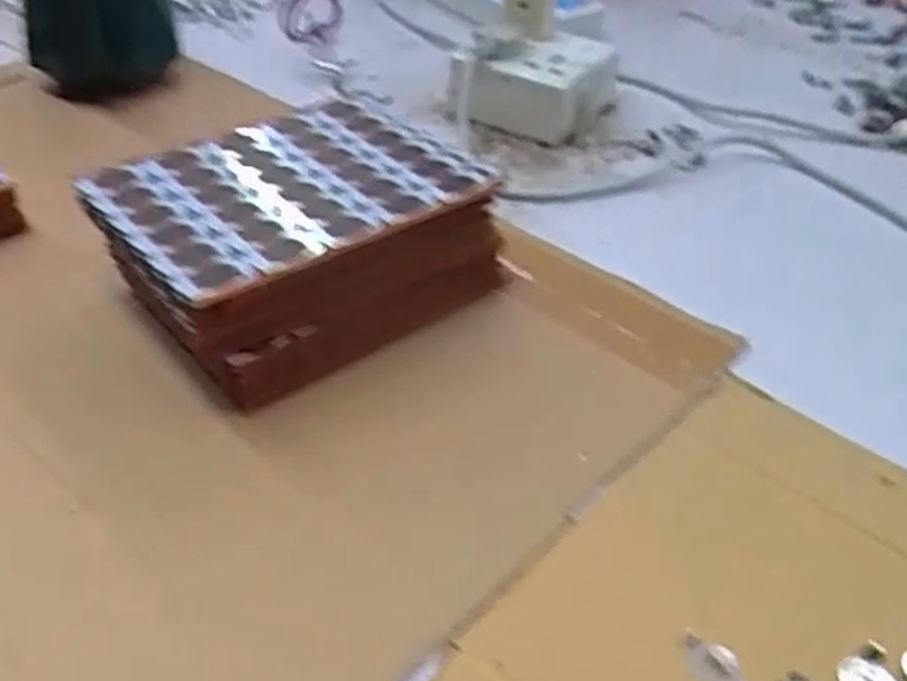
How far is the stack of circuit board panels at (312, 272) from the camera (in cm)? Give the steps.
Opposite edges: (162, 327), (491, 168)
Actual size ≈ 17.1 cm
Size in pixels = sqrt((491 - 162)^2 + (327 - 168)^2) = 365 px
Focal length ≈ 870 px
Depth = focal length * actual size / size in pixels = 870 * 17.1 / 365 = 40.8 cm
